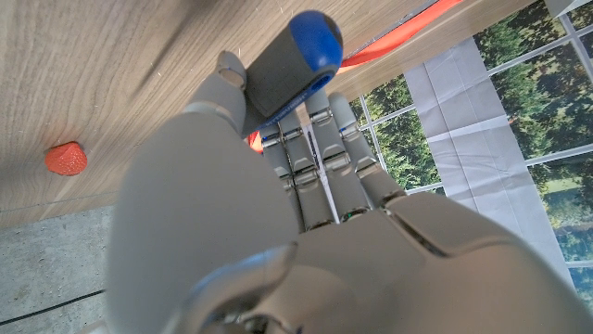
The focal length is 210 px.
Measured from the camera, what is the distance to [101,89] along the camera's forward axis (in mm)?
233

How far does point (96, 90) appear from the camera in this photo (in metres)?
0.232

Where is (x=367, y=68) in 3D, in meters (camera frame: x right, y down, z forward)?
(0.158, -0.200, 0.432)

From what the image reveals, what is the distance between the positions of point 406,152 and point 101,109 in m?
0.626

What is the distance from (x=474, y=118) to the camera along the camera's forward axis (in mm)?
480

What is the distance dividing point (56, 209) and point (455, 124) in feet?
3.665

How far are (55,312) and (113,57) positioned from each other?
0.878 metres

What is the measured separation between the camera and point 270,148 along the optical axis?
0.137 metres

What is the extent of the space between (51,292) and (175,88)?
83.6 centimetres

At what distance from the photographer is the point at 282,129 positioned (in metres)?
0.138

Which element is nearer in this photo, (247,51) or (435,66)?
(247,51)

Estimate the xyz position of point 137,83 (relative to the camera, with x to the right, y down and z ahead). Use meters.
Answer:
(-0.182, -0.097, 0.244)

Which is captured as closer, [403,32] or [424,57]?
[403,32]

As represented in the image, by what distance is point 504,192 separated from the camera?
459 mm

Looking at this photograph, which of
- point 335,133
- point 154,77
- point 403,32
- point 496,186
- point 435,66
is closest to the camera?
point 335,133

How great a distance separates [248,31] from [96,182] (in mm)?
551

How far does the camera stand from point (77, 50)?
0.595 ft

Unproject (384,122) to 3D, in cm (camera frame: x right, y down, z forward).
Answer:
(26.0, -13.0, 58.0)

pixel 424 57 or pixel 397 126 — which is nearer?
pixel 424 57

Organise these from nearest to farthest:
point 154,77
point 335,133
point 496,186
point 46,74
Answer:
1. point 335,133
2. point 46,74
3. point 154,77
4. point 496,186

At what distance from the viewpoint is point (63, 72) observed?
197mm

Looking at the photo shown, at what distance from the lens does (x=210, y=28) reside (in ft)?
0.682

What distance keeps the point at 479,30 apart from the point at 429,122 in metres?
0.195
